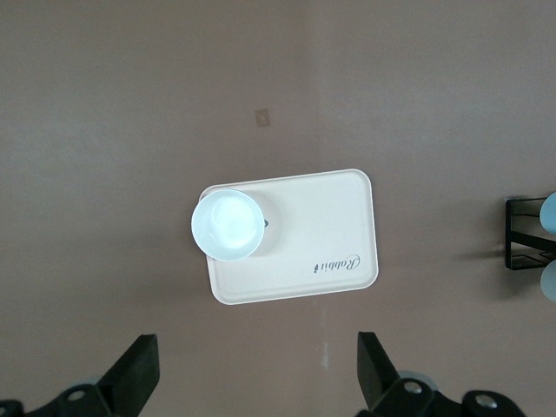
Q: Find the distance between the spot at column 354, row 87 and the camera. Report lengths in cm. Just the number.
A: 58.2
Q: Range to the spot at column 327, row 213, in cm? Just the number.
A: 60.8
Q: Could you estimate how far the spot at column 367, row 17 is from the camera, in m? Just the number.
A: 0.568
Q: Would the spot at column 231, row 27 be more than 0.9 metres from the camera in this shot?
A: No.
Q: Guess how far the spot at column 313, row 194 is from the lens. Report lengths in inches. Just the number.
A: 23.7
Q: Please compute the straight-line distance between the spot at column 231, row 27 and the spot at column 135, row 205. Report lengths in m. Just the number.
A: 0.350
